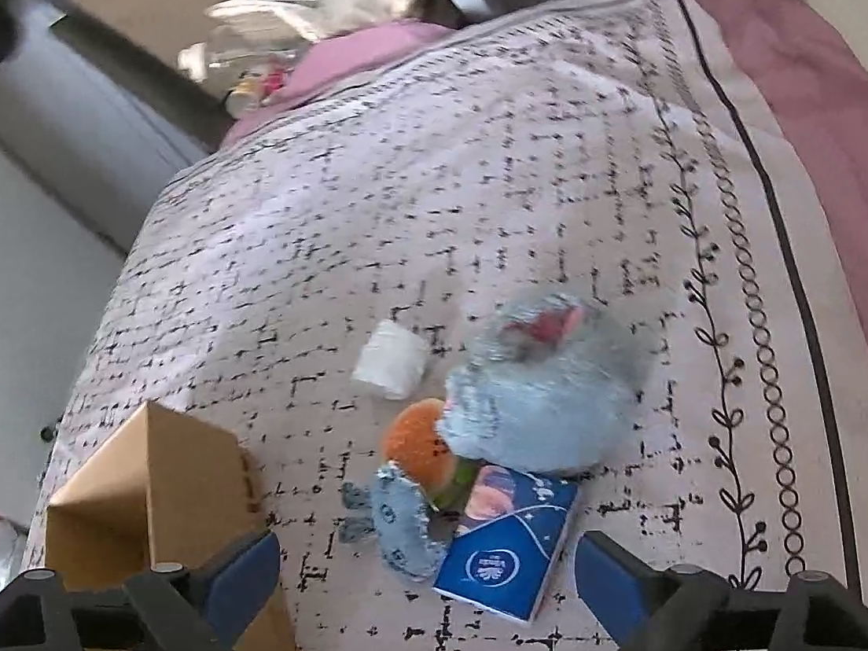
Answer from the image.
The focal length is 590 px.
What width must the gripper clear to close on the blue tissue pack? Round it. Write numbers in words.
Two inches
At what distance from the camera does the box near (x=165, y=490) appear? Round it. Write numbers in words.
Twelve inches
